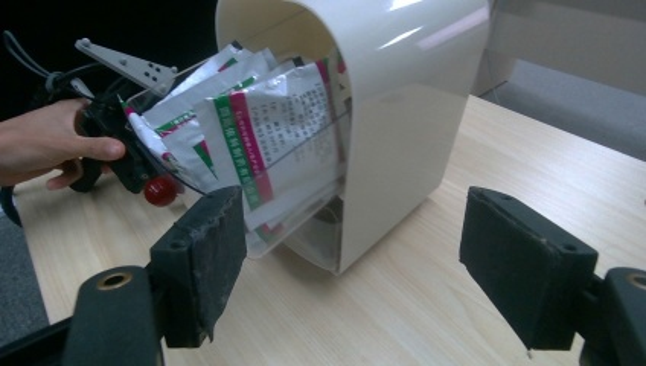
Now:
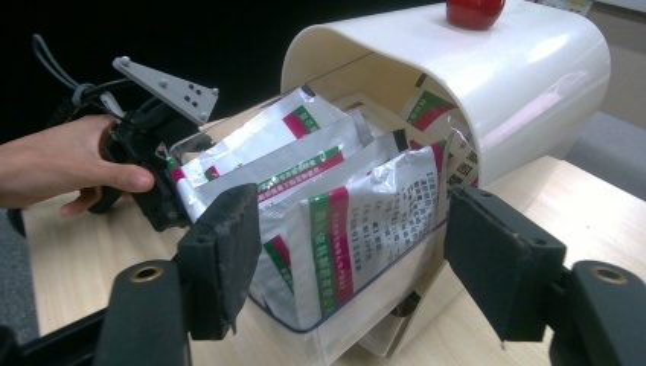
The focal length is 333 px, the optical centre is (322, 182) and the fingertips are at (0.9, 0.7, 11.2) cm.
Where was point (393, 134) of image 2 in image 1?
[293, 61]
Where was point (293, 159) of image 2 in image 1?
[216, 88]
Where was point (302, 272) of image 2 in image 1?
[220, 159]
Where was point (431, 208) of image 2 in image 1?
[324, 111]
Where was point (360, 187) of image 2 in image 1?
[254, 90]
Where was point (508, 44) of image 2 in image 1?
out of view
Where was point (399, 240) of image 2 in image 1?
[300, 137]
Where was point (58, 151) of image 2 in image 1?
[38, 130]
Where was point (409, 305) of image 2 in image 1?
[337, 213]
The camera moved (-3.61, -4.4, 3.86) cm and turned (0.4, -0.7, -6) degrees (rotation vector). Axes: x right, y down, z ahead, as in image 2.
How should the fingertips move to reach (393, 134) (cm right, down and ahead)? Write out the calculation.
Same point in image 1: (293, 61)
Lens distortion: small
Corrected for the turn = (293, 61) rotated by (-0.4, 0.7, 6) degrees = (310, 62)
Parallax in x = 310 - 393 = -83 px
Pixels from centre = 310 - 322 = -12 px
Depth = (focal length × move right - pixels from centre × move ahead) / parallax = (333 × (-3.61) - (-12) × 3.86) / (-83) = (-1202.13 - (-46.32)) / (-83) = -1155.81 / (-83) = 13.9 cm
Right of the camera = (x - centre x) × depth / focal length = (393 - 322) × 13.9 / 333 = 3.0 cm
Down from the camera = (y - centre y) × depth / focal length = (134 - 182) × 13.9 / 333 = -2.0 cm
From the fingertips = (right, down, depth) - fingertips = (3.0, -2.0, 13.9) - (0.9, 0.7, 11.2) = (2.1, -2.7, 2.7) cm
Between the fingers? no
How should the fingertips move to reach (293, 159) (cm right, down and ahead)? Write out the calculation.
Same point in image 1: (216, 88)
Lens distortion: small
Corrected for the turn = (216, 88) rotated by (-0.4, 0.7, 6) degrees = (231, 81)
Parallax in y = 81 - 159 = -78 px
Pixels from centre = 81 - 182 = -101 px
Depth = (focal length × move down - pixels from centre × move ahead) / parallax = (333 × (-4.4) - (-101) × 3.86) / (-78) = (-1465.2 - (-389.86)) / (-78) = -1075.34 / (-78) = 13.8 cm
Right of the camera = (x - centre x) × depth / focal length = (293 - 322) × 13.8 / 333 = -1.2 cm
Down from the camera = (y - centre y) × depth / focal length = (159 - 182) × 13.8 / 333 = -1.0 cm
From the fingertips = (right, down, depth) - fingertips = (-1.2, -1.0, 13.8) - (0.9, 0.7, 11.2) = (-2.1, -1.7, 2.6) cm
Between the fingers? no
